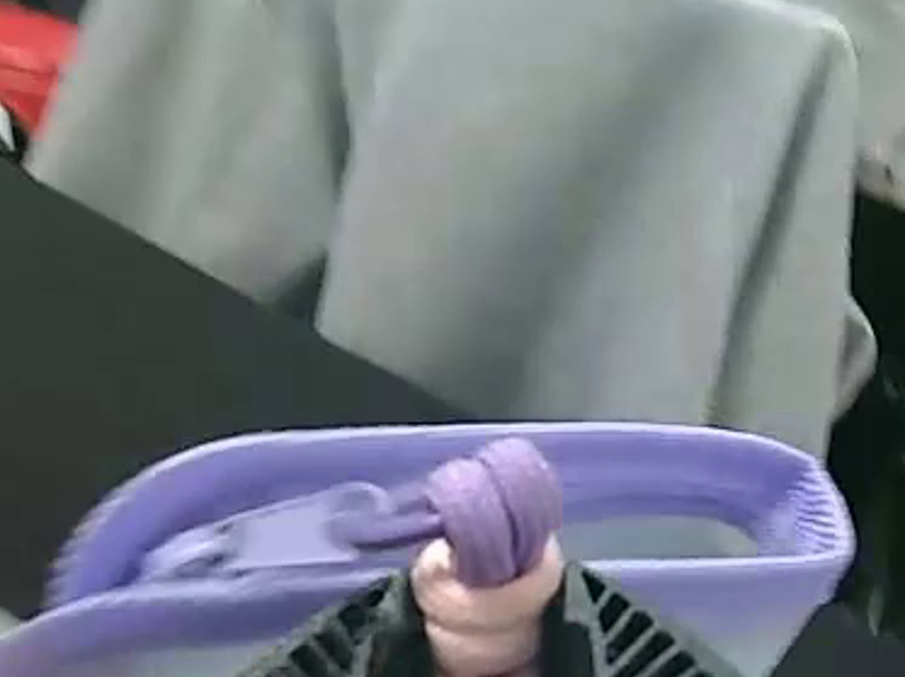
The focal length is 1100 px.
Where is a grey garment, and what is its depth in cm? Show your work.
Location: (559, 146)
Edges: (93, 0), (846, 287)
Size in pixels = sqrt((846 - 93)**2 + (287 - 0)**2) = 806 px
True size ~ 50.3 cm
Depth = focal length * true size / size in pixels = 1100 * 50.3 / 806 = 68.6 cm
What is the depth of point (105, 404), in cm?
47.7
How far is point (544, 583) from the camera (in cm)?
12.8
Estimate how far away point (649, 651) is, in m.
0.110
